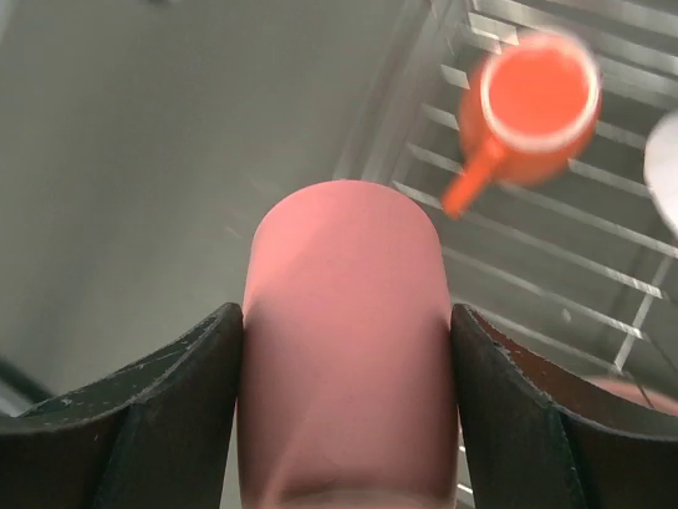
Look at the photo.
(1) Could you estimate how much farther the point at <261, 66> is from the camera than the point at <286, 461>?
(1) 0.161 m
(2) 0.291 m
Solution: (2) 0.291 m
(2) I need to know: is the point at <286, 79> nearer the camera than the point at <433, 253> is?
(1) Yes
(2) No
Solution: (2) No
(3) In this picture, how far from the camera is the point at <144, 146>?
(1) 1.331 m
(2) 0.632 m
(3) 0.917 m
(4) 0.436 m
Solution: (4) 0.436 m
(4) how far away is the point at <182, 344> from the camera in this shot
(1) 0.109 m
(2) 0.170 m
(3) 0.265 m
(4) 0.413 m
Solution: (1) 0.109 m
(5) What's the range from the camera to the point at <228, 203>?
(1) 0.268 m
(2) 0.420 m
Solution: (2) 0.420 m
(6) Using depth, how far is the point at <286, 79> from the point at <182, 344>?
(1) 0.334 m
(2) 0.219 m
Solution: (1) 0.334 m
